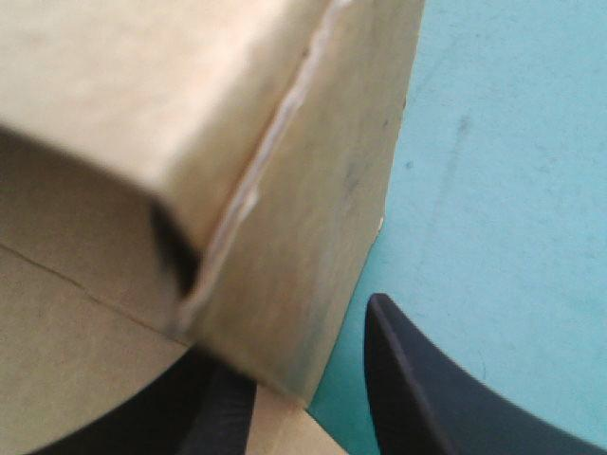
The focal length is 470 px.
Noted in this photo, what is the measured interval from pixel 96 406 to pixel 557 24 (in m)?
0.31

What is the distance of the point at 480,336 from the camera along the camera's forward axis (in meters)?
0.21

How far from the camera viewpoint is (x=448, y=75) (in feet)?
0.86

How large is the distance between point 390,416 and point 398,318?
0.02 meters

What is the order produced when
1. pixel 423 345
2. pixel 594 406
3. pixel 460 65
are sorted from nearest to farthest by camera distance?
pixel 423 345 < pixel 594 406 < pixel 460 65

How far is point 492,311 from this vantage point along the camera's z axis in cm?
21.6

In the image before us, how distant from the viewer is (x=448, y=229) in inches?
9.12

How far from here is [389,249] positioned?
0.23m

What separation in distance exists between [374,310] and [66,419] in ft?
0.60

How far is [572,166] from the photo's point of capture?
23.7 centimetres

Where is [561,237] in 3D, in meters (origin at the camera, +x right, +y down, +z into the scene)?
(0.124, 0.015, 0.225)

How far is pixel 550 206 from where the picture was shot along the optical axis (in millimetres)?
231

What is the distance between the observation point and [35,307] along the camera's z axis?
0.24 meters

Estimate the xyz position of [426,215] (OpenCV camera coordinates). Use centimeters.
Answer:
(6.2, 0.5, 23.5)

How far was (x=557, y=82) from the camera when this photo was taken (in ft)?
0.83

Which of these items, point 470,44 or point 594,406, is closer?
point 594,406

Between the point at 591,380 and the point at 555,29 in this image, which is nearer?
the point at 591,380

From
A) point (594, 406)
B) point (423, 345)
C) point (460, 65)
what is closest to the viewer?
point (423, 345)

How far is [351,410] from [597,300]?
0.12m

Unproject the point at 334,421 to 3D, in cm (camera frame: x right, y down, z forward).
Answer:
(1.4, 9.5, 20.7)

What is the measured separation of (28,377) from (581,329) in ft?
0.84

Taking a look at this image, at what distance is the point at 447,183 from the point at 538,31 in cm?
10.8

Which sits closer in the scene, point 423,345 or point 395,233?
point 423,345
